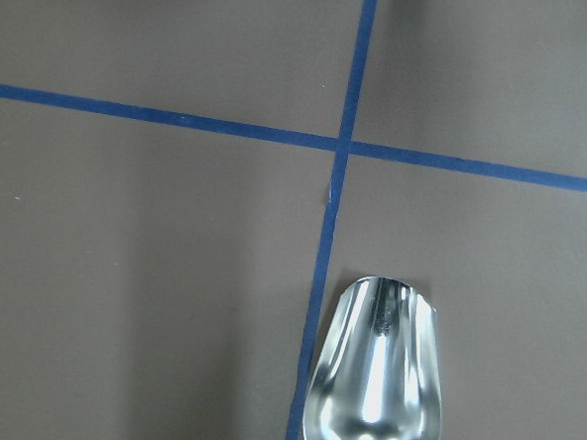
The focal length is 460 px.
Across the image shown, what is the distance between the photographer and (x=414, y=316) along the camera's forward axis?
0.337 meters

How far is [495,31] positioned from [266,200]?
0.689ft

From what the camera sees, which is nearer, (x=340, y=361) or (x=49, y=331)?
(x=340, y=361)

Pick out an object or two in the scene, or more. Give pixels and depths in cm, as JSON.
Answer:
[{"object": "metal scoop", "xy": [375, 382], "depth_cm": 33.1}]

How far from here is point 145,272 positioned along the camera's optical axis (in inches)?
14.05

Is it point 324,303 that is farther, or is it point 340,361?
point 324,303

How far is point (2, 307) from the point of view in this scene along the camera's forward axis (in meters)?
0.363

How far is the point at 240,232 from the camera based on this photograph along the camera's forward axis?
1.155ft

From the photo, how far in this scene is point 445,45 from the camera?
0.337 metres

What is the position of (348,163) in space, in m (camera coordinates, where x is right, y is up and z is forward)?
(0.042, 0.043, 0.346)

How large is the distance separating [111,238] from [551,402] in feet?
1.199

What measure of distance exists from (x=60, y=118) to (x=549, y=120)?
0.367 metres

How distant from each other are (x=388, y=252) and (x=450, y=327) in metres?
0.076

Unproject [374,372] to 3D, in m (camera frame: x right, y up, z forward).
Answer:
(0.059, -0.111, 0.332)

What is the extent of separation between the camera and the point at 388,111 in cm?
34.2

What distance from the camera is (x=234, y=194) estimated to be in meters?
0.350

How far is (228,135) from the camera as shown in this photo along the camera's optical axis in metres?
0.347

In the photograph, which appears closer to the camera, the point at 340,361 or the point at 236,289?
the point at 340,361
